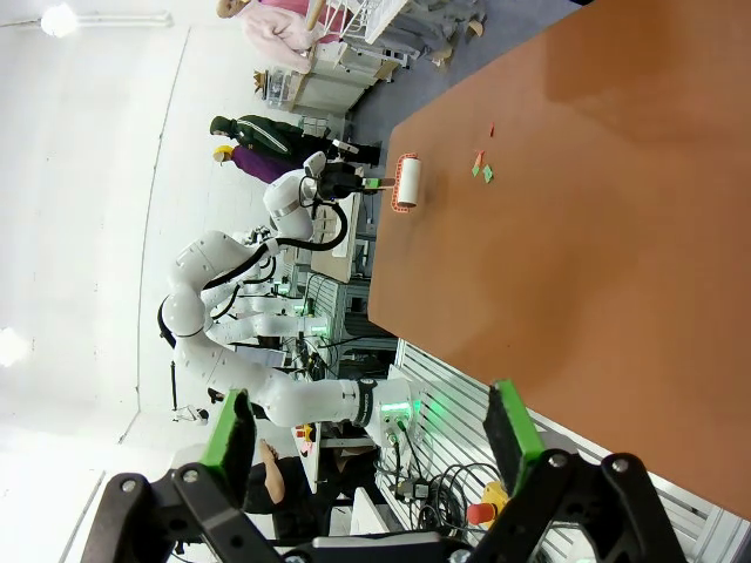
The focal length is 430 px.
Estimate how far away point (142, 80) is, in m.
3.784
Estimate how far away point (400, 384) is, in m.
1.119
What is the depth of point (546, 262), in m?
0.585
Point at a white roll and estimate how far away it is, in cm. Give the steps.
Position in the image: (411, 164)
Endpoints: (406, 207), (411, 159)
Size in pixels = sqrt((411 - 406)^2 + (207 - 159)^2) = 48 px
Actual size ≈ 11.1 cm
Depth = focal length * actual size / size in pixels = 430 * 11.1 / 48 = 99.4 cm
